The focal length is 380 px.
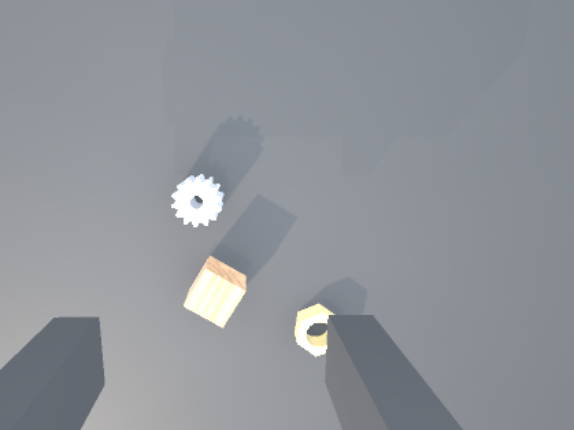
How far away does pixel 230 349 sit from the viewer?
249 mm

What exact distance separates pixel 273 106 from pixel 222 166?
0.149ft

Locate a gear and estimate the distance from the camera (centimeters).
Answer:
(193, 208), 20.8 centimeters

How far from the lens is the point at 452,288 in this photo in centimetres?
25.7

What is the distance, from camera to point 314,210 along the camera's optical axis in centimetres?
23.8

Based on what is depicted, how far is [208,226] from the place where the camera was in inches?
9.13

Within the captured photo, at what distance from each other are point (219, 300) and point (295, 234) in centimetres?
6.1

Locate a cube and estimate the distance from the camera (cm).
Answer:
[215,292], 21.3 cm

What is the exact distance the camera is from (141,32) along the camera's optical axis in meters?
0.207

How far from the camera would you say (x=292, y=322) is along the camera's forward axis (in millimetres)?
250

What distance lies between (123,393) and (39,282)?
0.094 m

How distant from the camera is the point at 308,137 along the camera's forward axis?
22.9cm

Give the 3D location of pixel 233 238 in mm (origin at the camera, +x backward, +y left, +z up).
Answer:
(-235, 34, -15)

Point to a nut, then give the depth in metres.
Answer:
[304, 322], 0.236 metres

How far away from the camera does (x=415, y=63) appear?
228mm

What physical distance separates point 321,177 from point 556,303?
17.2 centimetres

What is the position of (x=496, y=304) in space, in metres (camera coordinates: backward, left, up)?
(-0.262, -0.131, -0.057)
